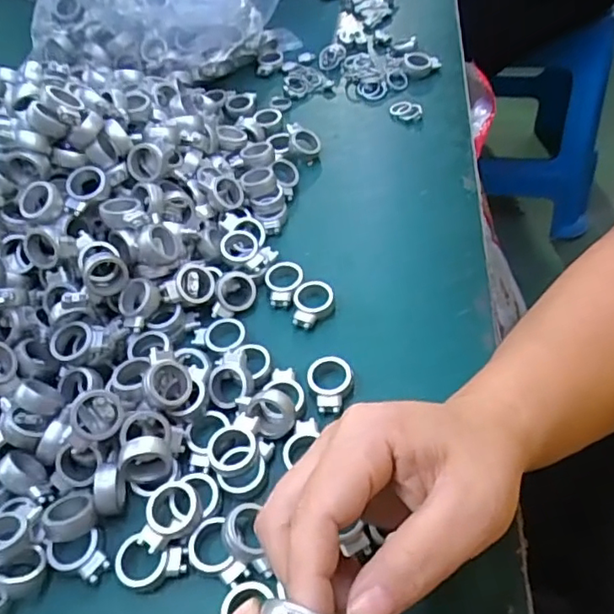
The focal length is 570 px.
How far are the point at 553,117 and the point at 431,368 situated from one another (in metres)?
1.341

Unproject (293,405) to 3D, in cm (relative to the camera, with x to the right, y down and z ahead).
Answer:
(-0.8, 5.4, 31.5)

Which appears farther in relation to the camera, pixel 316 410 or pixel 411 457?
pixel 316 410

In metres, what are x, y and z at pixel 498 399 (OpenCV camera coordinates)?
(0.083, 0.040, 0.248)

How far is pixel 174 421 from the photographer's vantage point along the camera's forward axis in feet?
1.043

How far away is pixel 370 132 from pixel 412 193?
8.2 centimetres

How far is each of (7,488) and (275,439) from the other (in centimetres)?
14.1

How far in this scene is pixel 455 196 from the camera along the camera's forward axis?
42.3 centimetres

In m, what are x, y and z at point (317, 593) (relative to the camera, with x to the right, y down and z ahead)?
(0.003, 0.092, 0.184)

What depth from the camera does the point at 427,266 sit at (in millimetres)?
389

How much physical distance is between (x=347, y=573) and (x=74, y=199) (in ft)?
0.913

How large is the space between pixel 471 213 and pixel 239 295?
176mm

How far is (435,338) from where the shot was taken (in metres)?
0.351

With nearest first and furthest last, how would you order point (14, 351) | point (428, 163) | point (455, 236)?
point (14, 351) < point (455, 236) < point (428, 163)

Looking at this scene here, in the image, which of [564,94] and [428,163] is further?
[564,94]

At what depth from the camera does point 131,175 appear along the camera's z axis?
0.388m

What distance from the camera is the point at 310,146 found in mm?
461

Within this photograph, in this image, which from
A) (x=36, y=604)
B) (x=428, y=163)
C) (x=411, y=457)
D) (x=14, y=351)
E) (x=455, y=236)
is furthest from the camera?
(x=428, y=163)

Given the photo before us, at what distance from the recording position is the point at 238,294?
0.385 metres

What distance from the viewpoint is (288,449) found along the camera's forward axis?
0.306 metres

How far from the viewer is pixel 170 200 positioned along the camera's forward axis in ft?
1.265

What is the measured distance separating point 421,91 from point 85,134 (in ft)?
0.935

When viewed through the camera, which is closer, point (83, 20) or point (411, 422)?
point (411, 422)
